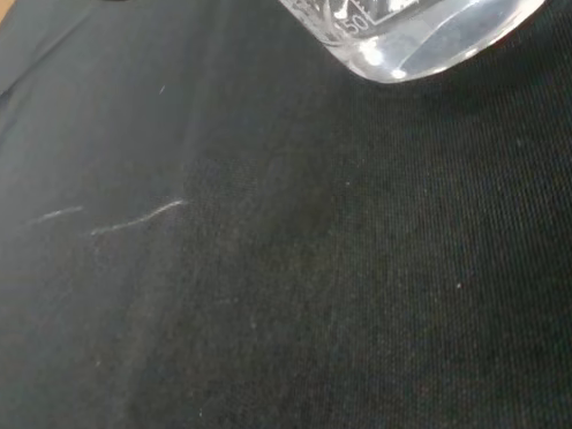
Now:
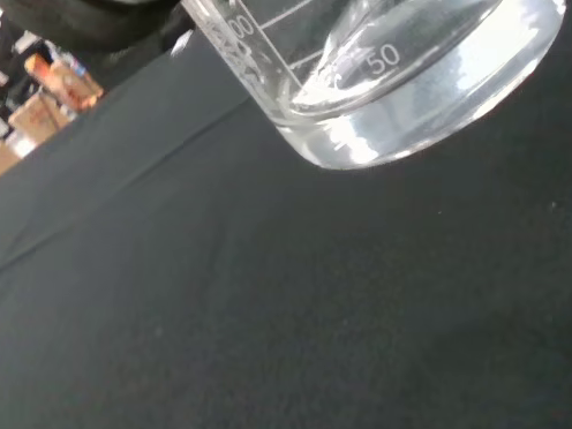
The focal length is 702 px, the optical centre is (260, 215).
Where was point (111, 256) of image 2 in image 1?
[119, 37]
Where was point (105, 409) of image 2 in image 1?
[117, 167]
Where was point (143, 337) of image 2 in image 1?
[149, 99]
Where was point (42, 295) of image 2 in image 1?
[61, 88]
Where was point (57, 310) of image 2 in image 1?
[74, 97]
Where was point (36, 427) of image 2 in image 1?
[60, 196]
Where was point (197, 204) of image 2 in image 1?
out of view
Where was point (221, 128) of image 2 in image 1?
out of view
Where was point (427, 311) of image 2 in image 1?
out of view
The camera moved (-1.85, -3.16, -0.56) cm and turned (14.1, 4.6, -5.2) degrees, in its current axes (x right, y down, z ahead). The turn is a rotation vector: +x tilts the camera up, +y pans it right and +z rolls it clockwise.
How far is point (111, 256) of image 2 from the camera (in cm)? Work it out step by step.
Same point in image 1: (119, 37)
Lens distortion: small
With the camera's turn undone = (119, 37) rotated by (-14.1, -4.6, 5.2) degrees = (74, 197)
Parallax in y = 197 - 256 = -59 px
Pixels from centre = 197 - 215 = -18 px
Depth = (focal length · move down - pixels from centre · move ahead) / parallax = (702 · (-3.16) - (-18) · (-0.56)) / (-59) = (-2218.32 - 10.08) / (-59) = -2228.4 / (-59) = 37.8 cm
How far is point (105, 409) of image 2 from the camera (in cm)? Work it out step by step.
Same point in image 1: (117, 167)
Lens distortion: small
With the camera's turn undone = (117, 167) rotated by (-14.1, -4.6, 5.2) degrees = (52, 326)
Parallax in y = 326 - 409 = -83 px
Pixels from centre = 326 - 215 = 111 px
Depth = (focal length · move down - pixels from centre · move ahead) / parallax = (702 · (-3.16) - 111 · (-0.56)) / (-83) = (-2218.32 - (-62.16)) / (-83) = -2156.16 / (-83) = 26.0 cm
